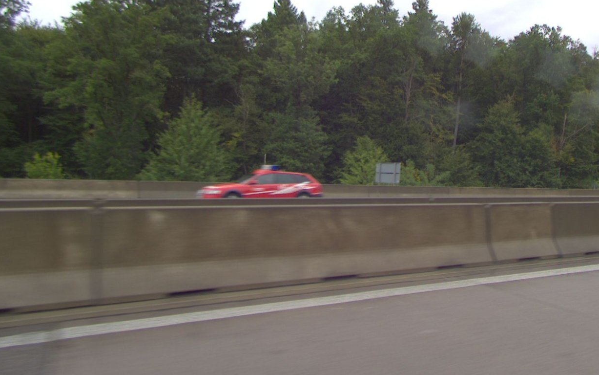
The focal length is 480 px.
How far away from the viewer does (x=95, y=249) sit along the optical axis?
5.69m

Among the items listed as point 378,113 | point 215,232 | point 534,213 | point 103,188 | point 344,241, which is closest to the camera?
point 215,232

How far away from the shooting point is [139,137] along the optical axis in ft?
145

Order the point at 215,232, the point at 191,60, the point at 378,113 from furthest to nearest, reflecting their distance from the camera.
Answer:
the point at 378,113 > the point at 191,60 > the point at 215,232

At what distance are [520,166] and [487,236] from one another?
60.3m

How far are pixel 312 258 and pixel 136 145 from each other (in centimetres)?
4087

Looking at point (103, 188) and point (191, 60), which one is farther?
point (191, 60)

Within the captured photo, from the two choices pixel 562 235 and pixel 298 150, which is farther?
pixel 298 150

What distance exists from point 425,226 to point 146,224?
4150 mm

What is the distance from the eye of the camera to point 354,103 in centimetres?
6590

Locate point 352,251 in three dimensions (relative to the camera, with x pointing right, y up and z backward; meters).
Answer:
(0.78, -0.88, -6.99)

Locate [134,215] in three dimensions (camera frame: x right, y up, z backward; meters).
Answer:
(-1.89, -0.30, -5.87)

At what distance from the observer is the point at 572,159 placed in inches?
2452

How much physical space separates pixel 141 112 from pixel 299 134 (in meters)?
14.8

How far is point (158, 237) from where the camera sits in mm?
5967

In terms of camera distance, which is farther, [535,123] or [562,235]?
[535,123]

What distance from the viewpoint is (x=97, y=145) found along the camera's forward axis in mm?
42304

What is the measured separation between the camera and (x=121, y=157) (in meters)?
45.1

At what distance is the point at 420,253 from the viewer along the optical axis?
7.42 meters

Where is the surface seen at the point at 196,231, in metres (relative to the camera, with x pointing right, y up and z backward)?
(-1.24, -0.50, -6.12)

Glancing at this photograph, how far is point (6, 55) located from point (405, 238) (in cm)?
4631

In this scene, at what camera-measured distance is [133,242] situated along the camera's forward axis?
5875mm

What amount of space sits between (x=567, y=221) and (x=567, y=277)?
2.75 meters
